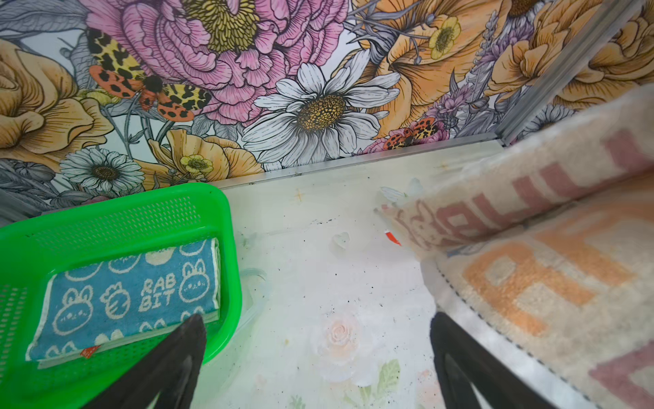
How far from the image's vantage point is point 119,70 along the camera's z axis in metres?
0.333

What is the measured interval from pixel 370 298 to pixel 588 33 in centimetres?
67.9

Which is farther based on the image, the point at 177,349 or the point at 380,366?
the point at 380,366

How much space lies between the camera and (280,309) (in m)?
0.399

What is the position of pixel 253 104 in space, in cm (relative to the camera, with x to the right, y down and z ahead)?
(-12.1, -16.1, 42.5)

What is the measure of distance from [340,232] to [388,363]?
0.223 m

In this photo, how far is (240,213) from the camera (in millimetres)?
490

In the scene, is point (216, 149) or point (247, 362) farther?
point (216, 149)

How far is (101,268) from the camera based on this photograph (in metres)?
0.396

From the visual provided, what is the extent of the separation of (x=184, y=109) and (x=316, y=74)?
0.239m

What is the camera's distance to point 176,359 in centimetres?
7.7

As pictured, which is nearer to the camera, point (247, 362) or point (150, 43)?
point (150, 43)

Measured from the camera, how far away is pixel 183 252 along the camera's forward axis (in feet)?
1.361

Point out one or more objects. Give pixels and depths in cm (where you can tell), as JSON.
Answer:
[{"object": "cloth", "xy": [530, 265]}, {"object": "green basket", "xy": [106, 212], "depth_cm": 37.9}]

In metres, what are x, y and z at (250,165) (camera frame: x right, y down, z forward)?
(-0.163, -0.071, 0.544)

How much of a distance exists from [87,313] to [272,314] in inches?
11.44

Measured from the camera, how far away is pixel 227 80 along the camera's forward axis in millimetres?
380

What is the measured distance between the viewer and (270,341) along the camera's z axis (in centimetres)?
37.5
